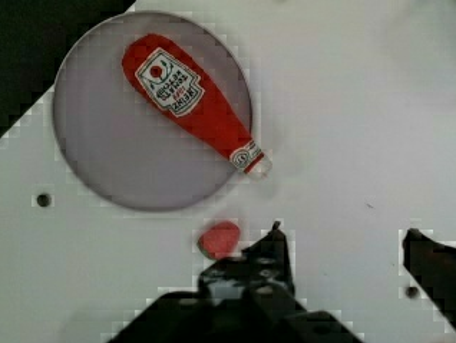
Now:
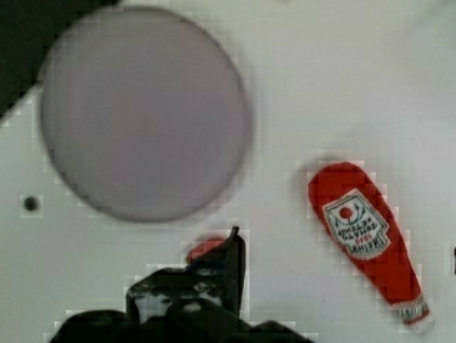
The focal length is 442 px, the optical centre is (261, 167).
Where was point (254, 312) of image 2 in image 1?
hidden
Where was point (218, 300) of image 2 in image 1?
on the gripper
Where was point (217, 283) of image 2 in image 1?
on the gripper
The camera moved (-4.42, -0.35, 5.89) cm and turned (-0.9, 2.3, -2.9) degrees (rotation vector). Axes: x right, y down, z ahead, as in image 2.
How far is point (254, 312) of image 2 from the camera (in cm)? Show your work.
Match in image 1: hidden, so can't triangulate
Depth ≈ 48.3 cm
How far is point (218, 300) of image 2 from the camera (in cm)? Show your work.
Match in image 1: it moves with the camera, so can't triangulate
Depth ≈ 11.0 cm
